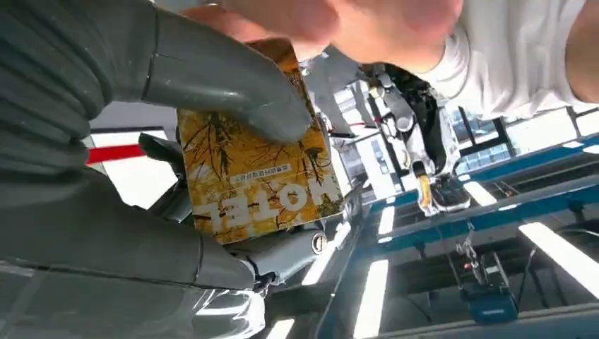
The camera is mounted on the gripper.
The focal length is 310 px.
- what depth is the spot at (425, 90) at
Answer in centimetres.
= 192.6
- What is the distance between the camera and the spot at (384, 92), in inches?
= 70.3
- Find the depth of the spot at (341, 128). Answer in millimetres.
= 3539
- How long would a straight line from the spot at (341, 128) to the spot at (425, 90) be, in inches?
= 64.7
